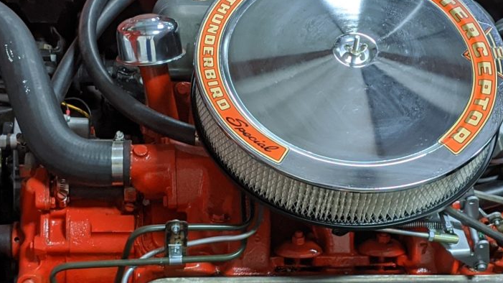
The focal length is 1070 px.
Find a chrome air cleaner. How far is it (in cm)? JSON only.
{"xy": [349, 86], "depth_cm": 127.8}
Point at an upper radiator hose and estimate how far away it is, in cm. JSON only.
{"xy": [6, 58], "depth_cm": 142.5}
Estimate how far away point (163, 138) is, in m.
1.44
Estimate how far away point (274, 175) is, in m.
1.21
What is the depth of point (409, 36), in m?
1.33
